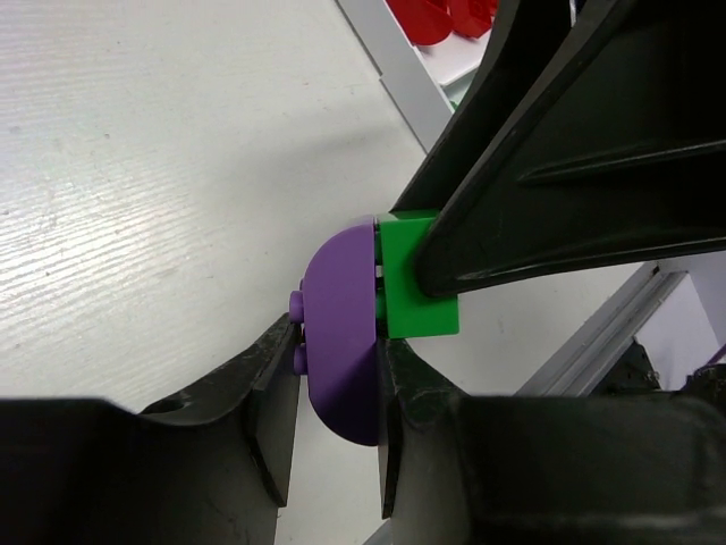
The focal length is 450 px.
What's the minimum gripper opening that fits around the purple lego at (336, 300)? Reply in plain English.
I'd say 19 mm.
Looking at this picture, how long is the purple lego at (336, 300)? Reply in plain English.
Roughly 54 mm at its longest.
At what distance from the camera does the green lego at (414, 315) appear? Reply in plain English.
The camera is 120 mm from the green lego at (414, 315).
